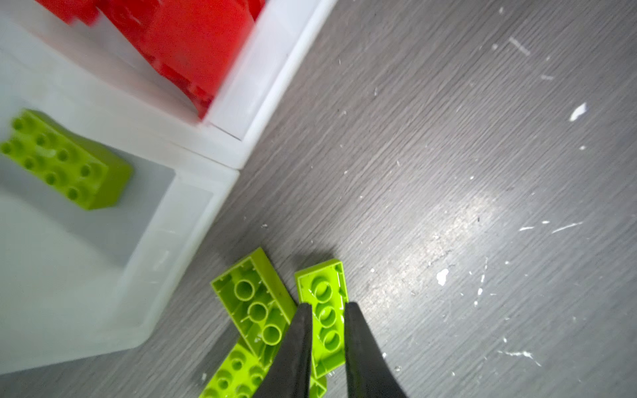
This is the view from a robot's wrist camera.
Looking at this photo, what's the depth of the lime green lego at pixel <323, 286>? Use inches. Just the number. 5.8
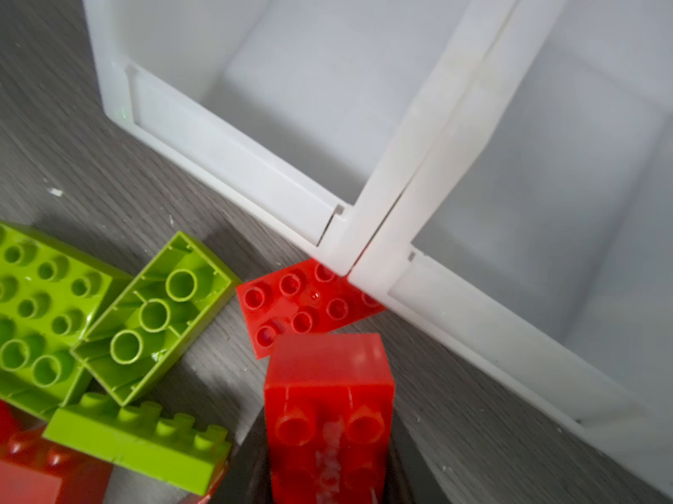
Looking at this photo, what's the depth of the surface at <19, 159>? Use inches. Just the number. 5.6
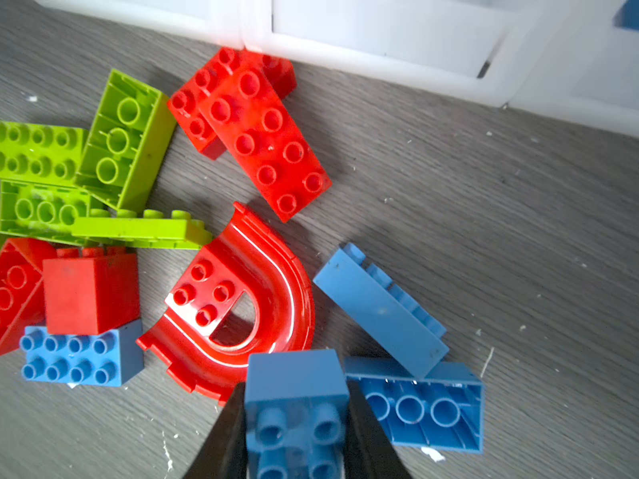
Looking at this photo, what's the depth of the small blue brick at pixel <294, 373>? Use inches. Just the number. 3.2
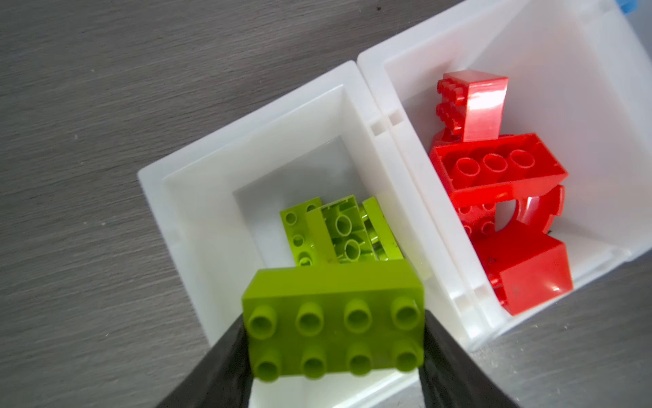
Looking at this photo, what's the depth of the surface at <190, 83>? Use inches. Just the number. 7.7
